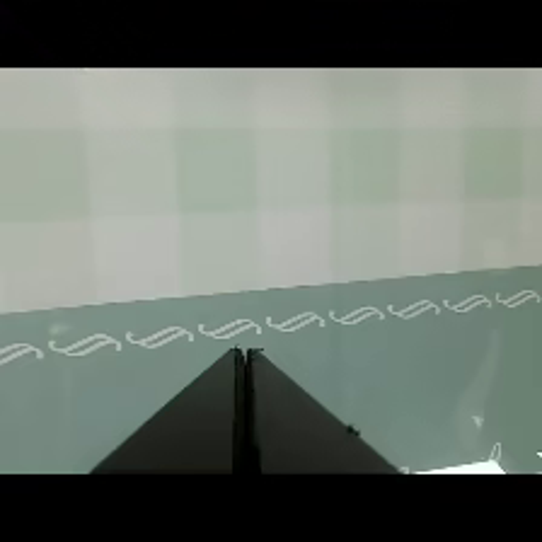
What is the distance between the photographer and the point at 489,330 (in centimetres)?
34.1

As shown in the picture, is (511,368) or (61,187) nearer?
(61,187)

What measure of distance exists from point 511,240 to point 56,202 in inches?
9.83

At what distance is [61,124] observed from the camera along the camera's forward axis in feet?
0.831

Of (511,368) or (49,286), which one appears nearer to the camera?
(49,286)

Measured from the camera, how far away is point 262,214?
0.288 metres

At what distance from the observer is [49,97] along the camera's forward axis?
25.0cm

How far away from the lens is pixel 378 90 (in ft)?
0.972

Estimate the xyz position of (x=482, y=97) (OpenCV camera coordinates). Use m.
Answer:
(0.125, -0.099, 0.315)

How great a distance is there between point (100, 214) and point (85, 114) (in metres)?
0.044

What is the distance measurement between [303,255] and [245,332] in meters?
0.049

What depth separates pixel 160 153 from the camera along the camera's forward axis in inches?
10.55

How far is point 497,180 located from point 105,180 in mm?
214

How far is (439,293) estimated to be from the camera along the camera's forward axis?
1.071 feet

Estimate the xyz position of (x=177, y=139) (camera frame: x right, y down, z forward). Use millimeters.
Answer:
(-35, -66, 270)

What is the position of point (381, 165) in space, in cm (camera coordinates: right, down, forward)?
(6.7, -6.0, 30.3)

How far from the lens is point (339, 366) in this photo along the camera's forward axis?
31.3cm

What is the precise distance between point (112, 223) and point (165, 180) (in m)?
0.032

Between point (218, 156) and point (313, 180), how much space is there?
50 mm

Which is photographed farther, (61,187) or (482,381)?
(482,381)

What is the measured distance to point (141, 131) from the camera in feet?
0.866
